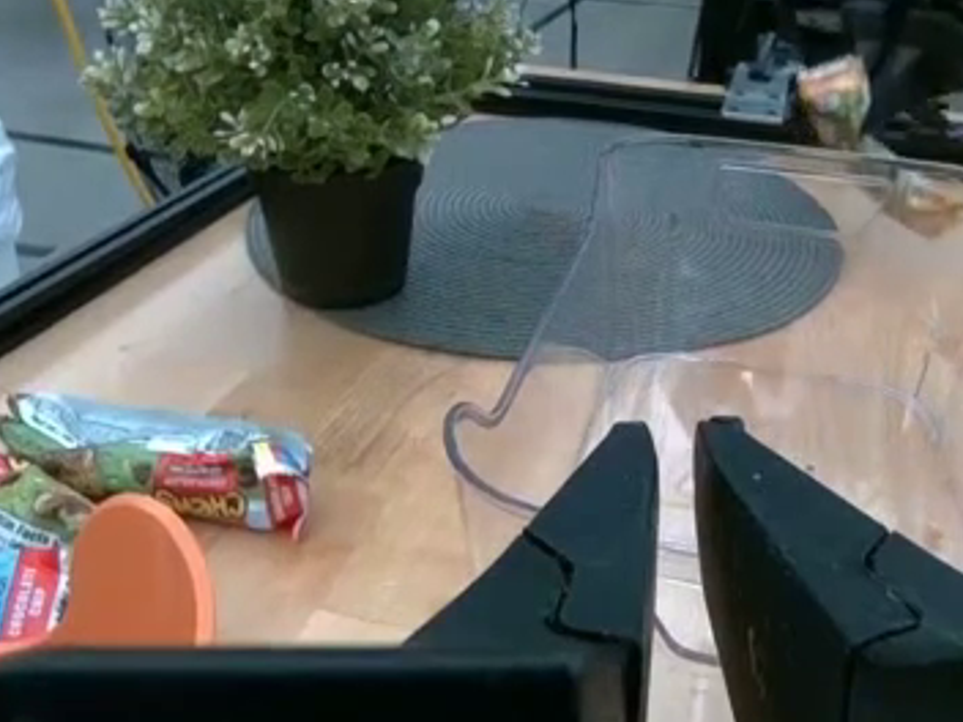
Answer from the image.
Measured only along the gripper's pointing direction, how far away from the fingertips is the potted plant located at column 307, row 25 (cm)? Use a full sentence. The approach depth from the fingertips to the potted plant located at column 307, row 25 is about 27.9 cm.
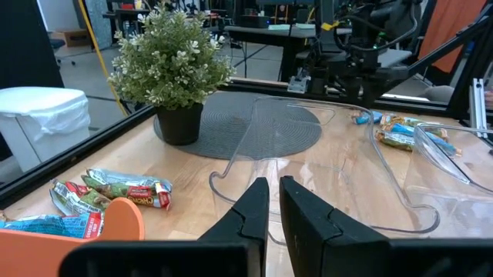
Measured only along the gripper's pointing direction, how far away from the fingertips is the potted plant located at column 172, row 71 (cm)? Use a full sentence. The approach depth from the fingertips to the potted plant located at column 172, row 71 is about 28.1 cm.
